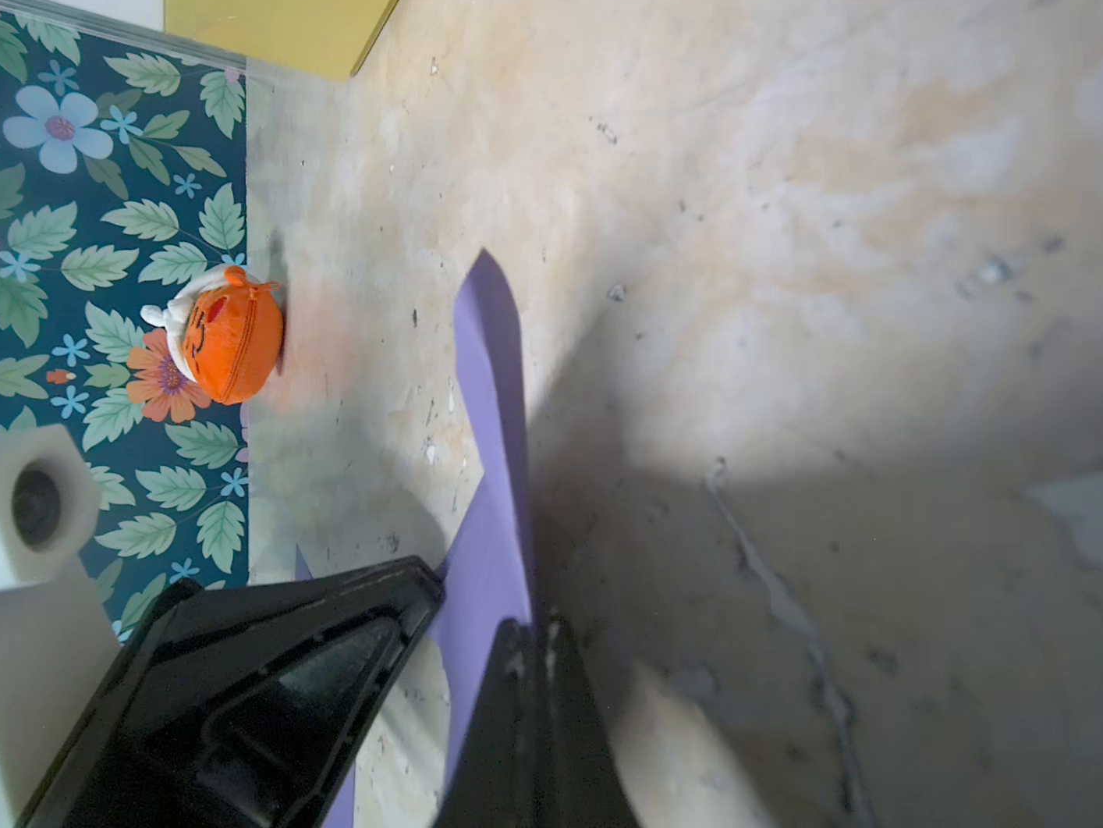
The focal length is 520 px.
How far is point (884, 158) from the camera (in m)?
0.068
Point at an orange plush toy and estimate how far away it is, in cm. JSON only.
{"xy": [222, 318], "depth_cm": 37.1}
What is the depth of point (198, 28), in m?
0.209
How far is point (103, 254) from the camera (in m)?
0.613
